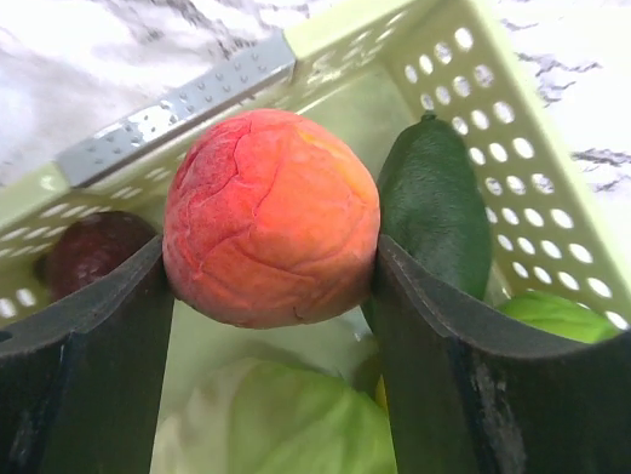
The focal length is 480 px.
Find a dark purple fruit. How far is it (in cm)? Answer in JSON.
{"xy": [101, 240], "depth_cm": 17.7}
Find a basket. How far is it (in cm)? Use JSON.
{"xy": [416, 44], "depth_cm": 19.8}
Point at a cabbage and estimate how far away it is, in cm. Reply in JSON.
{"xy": [262, 416], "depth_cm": 16.1}
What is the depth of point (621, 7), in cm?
25.3
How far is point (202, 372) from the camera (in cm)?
22.3
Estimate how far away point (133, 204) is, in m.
0.216
